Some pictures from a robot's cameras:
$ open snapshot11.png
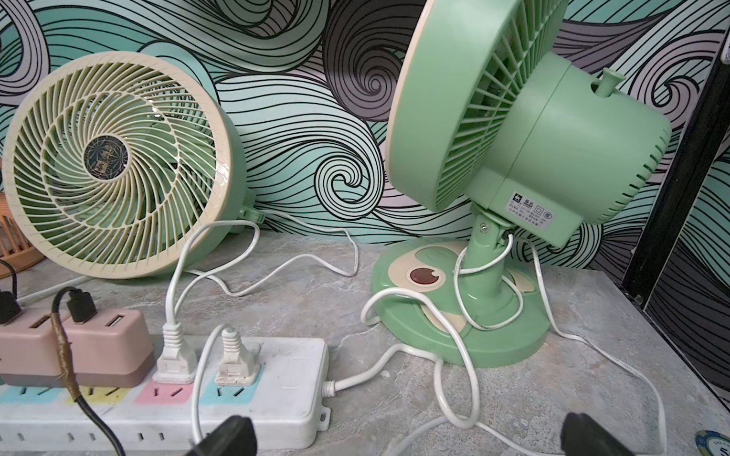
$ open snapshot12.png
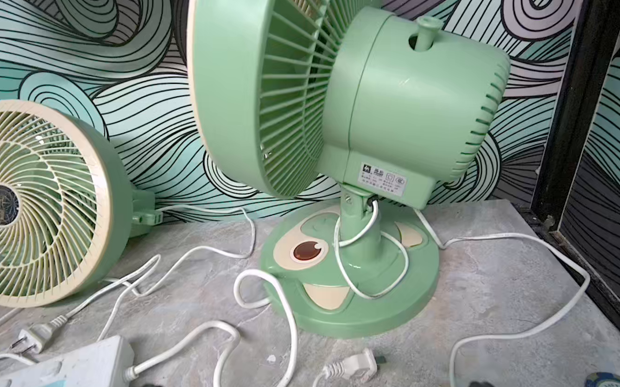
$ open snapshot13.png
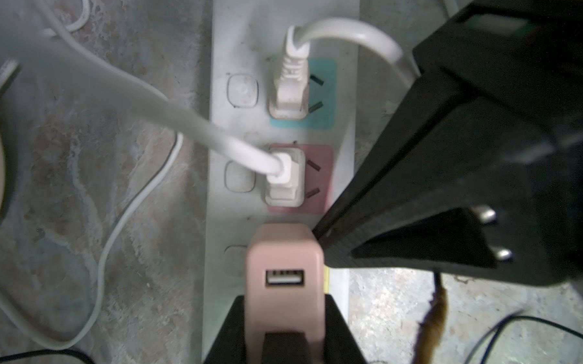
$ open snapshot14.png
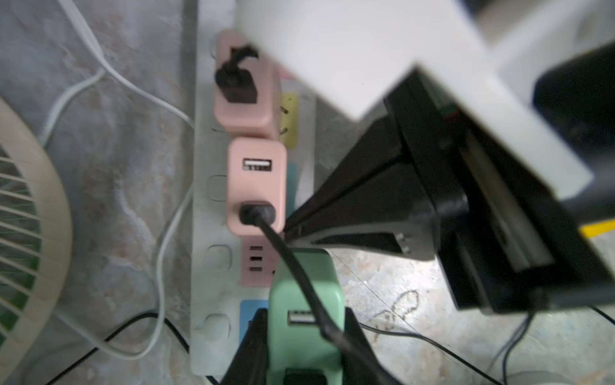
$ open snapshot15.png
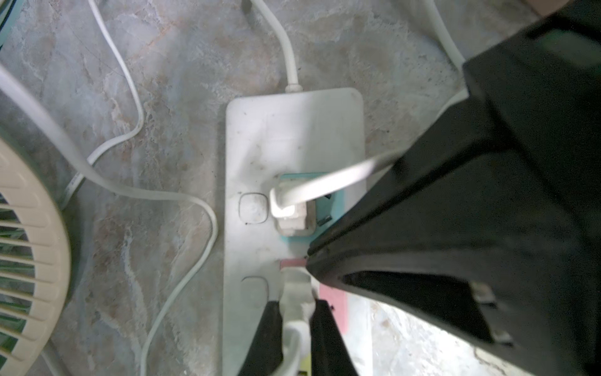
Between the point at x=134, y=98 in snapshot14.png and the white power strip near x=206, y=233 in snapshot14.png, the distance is 11.5 cm.
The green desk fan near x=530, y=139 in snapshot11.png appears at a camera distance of 24.6 cm.
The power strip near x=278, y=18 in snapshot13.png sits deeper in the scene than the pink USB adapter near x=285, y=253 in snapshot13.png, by 4.1 cm.
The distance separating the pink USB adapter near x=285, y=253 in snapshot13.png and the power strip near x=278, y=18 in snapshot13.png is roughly 10.8 cm.
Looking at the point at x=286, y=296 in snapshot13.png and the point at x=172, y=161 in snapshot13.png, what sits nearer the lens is the point at x=286, y=296 in snapshot13.png.
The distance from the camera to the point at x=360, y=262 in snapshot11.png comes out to 51.3 cm.
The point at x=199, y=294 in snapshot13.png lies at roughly 14.1 cm from the camera.
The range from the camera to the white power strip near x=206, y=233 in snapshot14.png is 14.6 cm.
